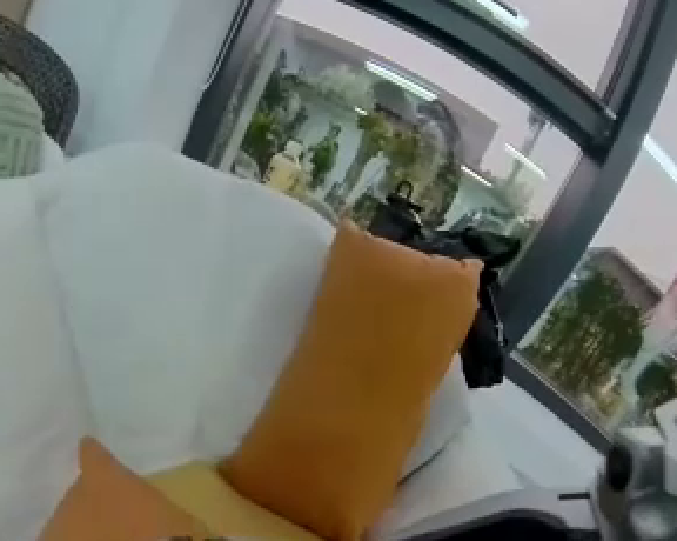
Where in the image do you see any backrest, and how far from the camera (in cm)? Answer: (161,295), 33.9 cm
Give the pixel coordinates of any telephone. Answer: The camera can't see the telephone from here.
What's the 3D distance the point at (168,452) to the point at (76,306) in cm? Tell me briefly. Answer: ~19.9 cm
